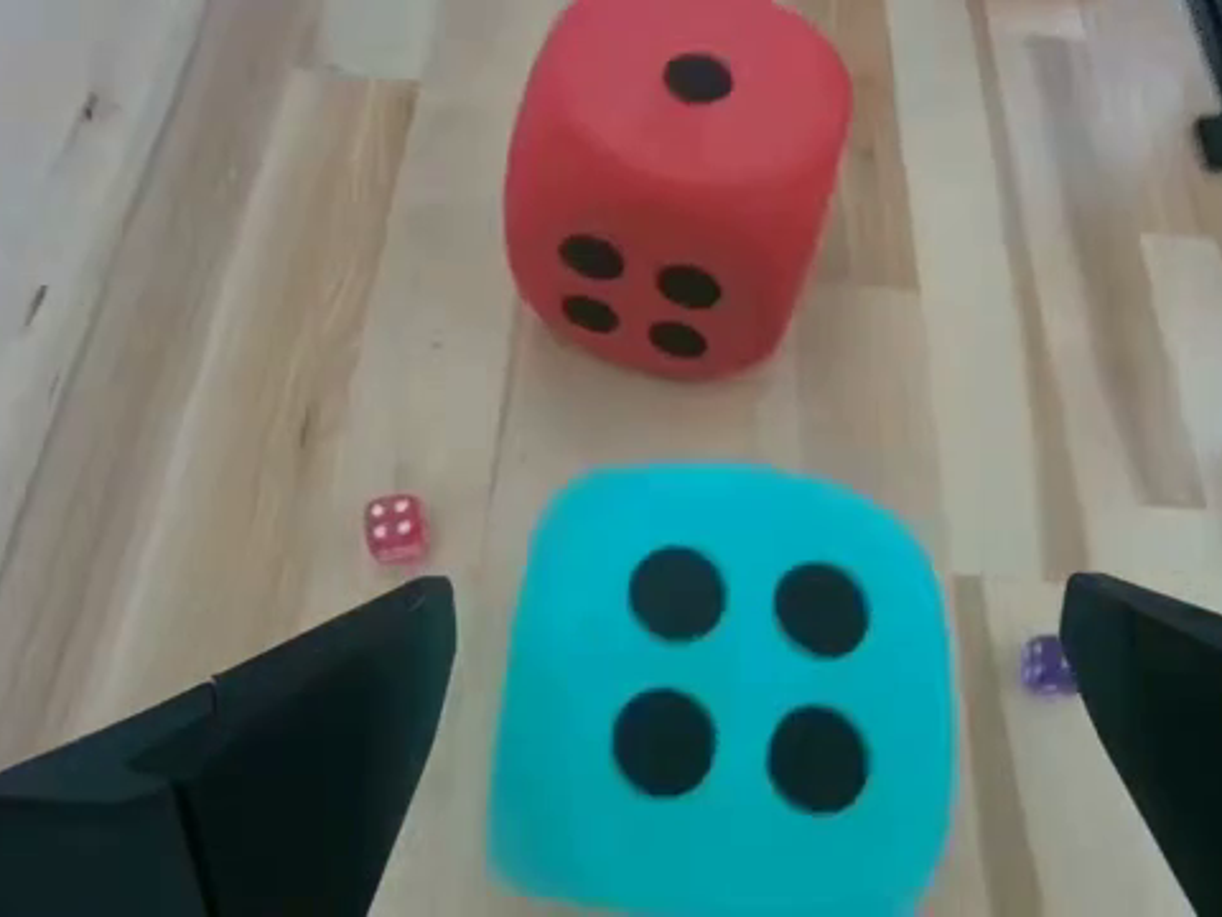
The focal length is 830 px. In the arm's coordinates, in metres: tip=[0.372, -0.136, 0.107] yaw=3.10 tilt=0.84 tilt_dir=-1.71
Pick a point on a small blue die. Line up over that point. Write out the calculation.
Small blue die: pixel (726, 767)
Spot straight below the gripper: (734, 673)
Offset right in the picture ≈ -0.001 m
Offset up in the picture ≈ -0.015 m
Picture right, in the arm's axes = (cos(yaw), sin(yaw)) = (cos(3.10), sin(3.10)) = (-0.999, 0.042)
Picture up, in the arm's axes = (-sin(yaw), cos(yaw)) = (-0.042, -0.999)
Move = offset right × picture right + offset up × picture up = -0.001 × (-0.999, 0.042) + (-0.015) × (-0.042, -0.999) = (0.002, 0.015) m
Goal = tip + move = (0.372, -0.136) + (0.002, 0.015) = (0.374, -0.121) m
Distance to move = √(0.002² + 0.015²) = 0.015 m
Lined up already (within 0.02 m)? 0.015 < 0.02, so yes
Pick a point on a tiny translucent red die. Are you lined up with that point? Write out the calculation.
Tiny translucent red die: pixel (393, 520)
Spot straight below the gripper: (734, 673)
Offset right in the picture ≈ -0.079 m
Offset up in the picture ≈ 0.053 m
Picture right, in the arm's axes = (cos(yaw), sin(yaw)) = (cos(3.10), sin(3.10)) = (-0.999, 0.042)
Picture up, in the arm's axes = (-sin(yaw), cos(yaw)) = (-0.042, -0.999)
Move = offset right × picture right + offset up × picture up = -0.079 × (-0.999, 0.042) + 0.053 × (-0.042, -0.999) = (0.077, -0.056) m
Goal = tip + move = (0.372, -0.136) + (0.077, -0.056) = (0.449, -0.192) m
Distance to move = √(0.077² + (-0.056)²) = 0.095 m
Lined up (within 0.02 m)? 0.095 ≥ 0.02, so no
